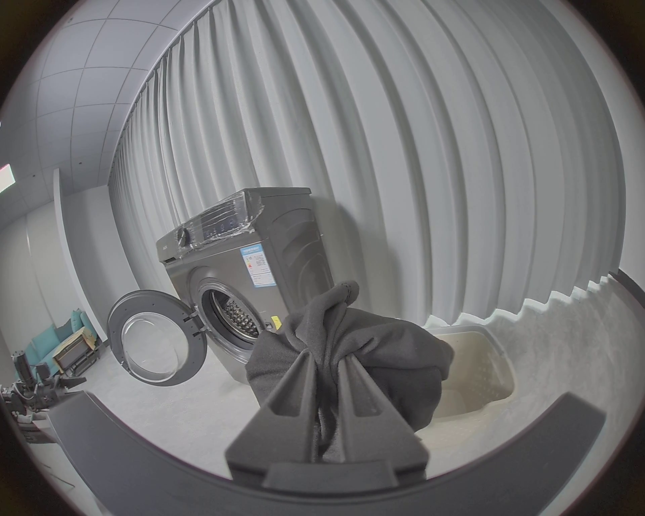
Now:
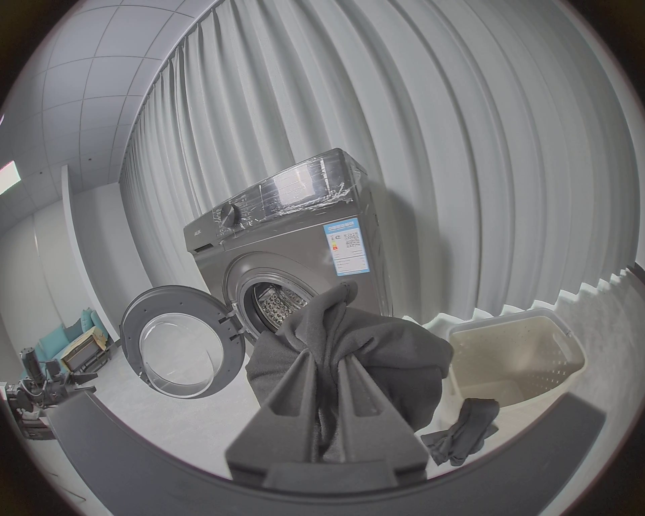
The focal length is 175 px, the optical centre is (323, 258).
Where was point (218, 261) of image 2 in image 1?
[179, 271]
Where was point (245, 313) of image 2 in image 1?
[204, 314]
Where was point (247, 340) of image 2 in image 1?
[208, 337]
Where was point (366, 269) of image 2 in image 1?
[273, 283]
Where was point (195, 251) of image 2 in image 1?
[164, 262]
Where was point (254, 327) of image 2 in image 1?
[212, 326]
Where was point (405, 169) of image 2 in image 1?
[348, 185]
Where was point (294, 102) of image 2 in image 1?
[254, 123]
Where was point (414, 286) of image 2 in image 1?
[364, 293]
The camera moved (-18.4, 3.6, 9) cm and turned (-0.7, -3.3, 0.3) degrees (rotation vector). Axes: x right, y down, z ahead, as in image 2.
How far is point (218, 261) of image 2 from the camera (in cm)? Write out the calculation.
In image 1: (179, 271)
Lens distortion: too large to triangulate
Estimated depth: about 49.2 cm
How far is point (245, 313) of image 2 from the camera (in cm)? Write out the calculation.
In image 1: (204, 314)
Lens distortion: too large to triangulate
Estimated depth: about 55.3 cm
